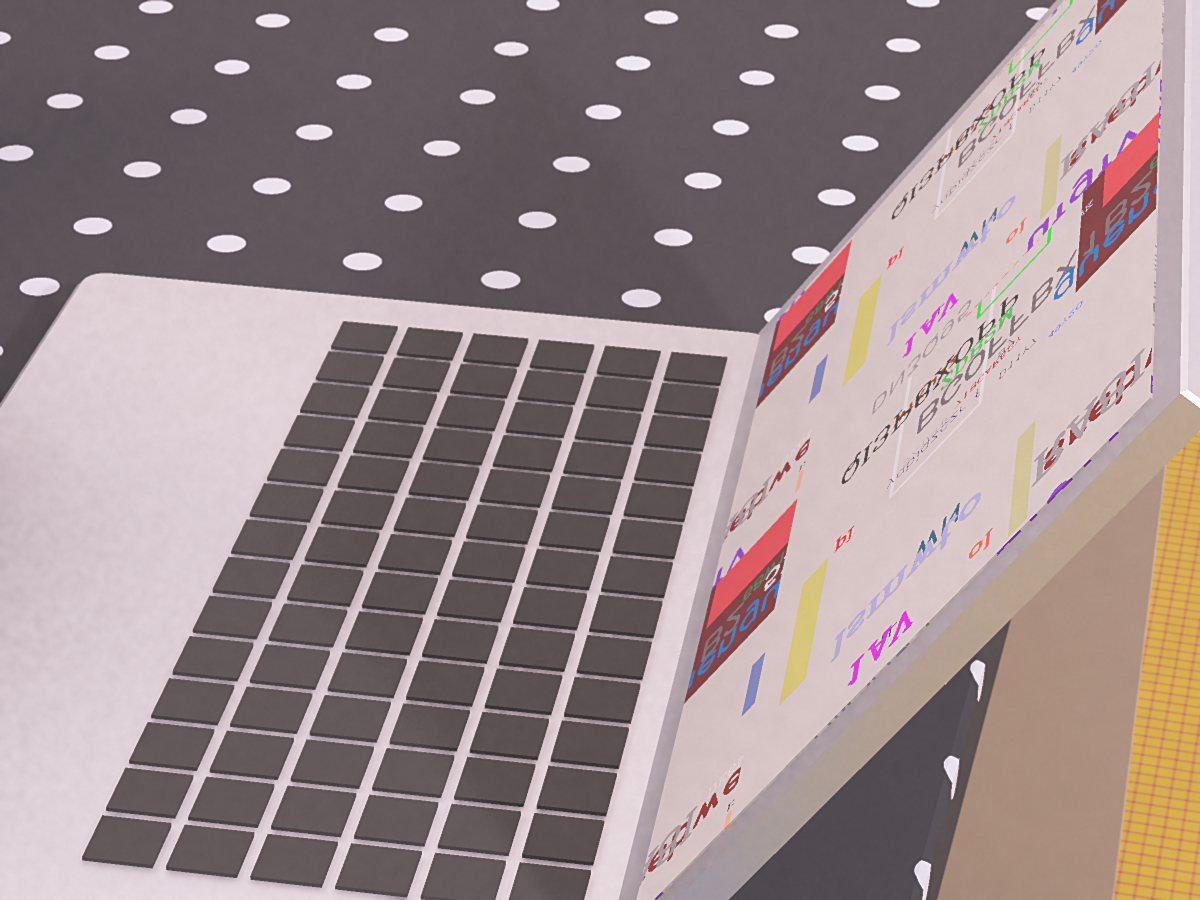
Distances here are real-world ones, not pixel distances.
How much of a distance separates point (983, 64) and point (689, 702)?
1.488ft

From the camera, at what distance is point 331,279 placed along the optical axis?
102.9 centimetres

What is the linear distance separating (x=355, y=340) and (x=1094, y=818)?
876mm

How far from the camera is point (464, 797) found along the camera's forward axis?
2.539 ft

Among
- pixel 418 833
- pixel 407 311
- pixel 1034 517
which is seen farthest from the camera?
pixel 407 311

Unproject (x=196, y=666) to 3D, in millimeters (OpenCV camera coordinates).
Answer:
(-97, 52, 818)

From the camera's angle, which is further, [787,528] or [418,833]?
[787,528]

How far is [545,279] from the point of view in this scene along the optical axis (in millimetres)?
1033

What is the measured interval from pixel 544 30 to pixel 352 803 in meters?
0.49

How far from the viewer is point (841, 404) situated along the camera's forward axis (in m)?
0.84

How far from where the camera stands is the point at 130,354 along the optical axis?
3.145ft

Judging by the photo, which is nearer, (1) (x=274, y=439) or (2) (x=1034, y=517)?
(2) (x=1034, y=517)

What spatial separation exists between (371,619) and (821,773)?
185mm

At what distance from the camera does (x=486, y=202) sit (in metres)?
1.08

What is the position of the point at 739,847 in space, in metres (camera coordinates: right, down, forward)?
(0.029, 0.081, 0.697)

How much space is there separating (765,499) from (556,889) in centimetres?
14.4

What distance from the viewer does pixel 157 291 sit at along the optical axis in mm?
993

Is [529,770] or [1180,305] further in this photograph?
[529,770]

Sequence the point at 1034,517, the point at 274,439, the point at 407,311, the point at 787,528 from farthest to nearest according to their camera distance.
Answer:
1. the point at 407,311
2. the point at 274,439
3. the point at 787,528
4. the point at 1034,517

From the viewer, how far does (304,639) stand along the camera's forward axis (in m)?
0.83

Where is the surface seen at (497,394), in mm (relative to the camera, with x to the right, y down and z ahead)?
(-28, -15, 941)

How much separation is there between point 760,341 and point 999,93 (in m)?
0.11

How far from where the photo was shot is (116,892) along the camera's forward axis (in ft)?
2.43
